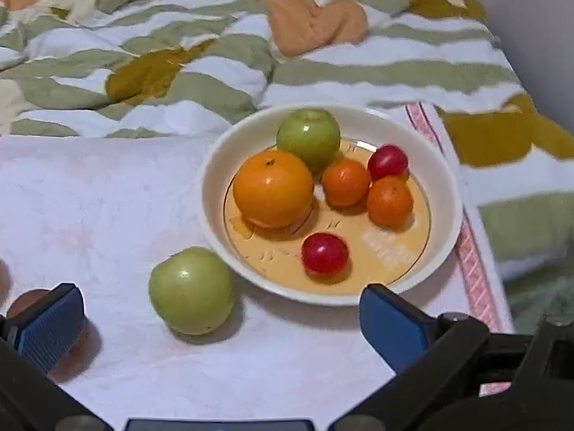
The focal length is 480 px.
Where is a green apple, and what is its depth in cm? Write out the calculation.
Pixel: (188, 287)
Endpoints: (172, 256), (214, 329)
Size in pixels = √((214 − 172)² + (329 − 256)²) = 84 px
Real size ≈ 5.3 cm
Distance from the camera = focal length × real size / size in pixels = 480 × 5.3 / 84 = 30.3 cm
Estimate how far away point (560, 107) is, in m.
0.819
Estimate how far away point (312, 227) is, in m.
0.354
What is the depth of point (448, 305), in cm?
29.8
